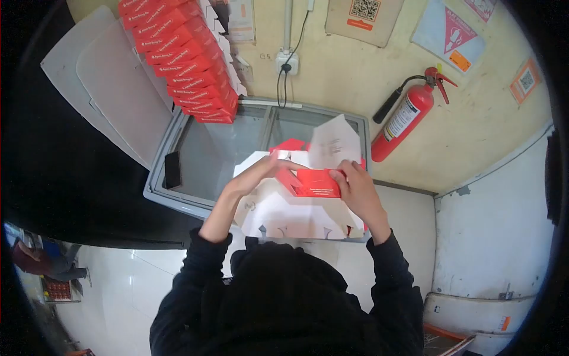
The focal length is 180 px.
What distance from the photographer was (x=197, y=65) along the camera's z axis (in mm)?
452

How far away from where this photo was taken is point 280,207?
54.4 cm

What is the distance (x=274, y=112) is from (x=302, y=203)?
0.436m

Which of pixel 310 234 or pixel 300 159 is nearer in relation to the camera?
pixel 310 234

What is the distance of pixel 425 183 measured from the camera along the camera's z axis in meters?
1.185

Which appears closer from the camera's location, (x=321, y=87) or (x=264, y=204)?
(x=264, y=204)

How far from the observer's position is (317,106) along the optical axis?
0.776m

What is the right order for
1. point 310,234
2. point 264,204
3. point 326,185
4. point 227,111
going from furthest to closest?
1. point 227,111
2. point 264,204
3. point 310,234
4. point 326,185

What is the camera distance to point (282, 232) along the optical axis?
0.507 metres

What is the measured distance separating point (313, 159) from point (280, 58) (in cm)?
37.4

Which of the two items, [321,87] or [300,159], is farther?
[321,87]

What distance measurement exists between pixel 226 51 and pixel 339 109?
0.543 metres

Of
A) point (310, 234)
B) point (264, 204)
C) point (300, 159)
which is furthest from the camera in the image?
point (300, 159)

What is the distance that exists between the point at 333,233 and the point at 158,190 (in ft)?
2.214

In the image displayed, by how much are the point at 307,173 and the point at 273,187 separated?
23.1 cm

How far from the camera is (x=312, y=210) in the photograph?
54.3 centimetres

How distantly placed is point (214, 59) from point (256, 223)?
1.765 feet

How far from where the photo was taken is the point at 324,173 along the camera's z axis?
35.9cm

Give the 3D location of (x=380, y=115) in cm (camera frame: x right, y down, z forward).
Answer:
(44.4, -26.9, 69.2)

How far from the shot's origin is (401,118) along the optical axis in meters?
0.604

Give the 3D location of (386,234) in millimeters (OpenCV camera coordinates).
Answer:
(205, 112, 299)

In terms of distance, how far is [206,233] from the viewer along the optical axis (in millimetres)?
330

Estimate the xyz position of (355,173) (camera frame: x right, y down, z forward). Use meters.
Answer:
(0.142, -0.006, 0.326)
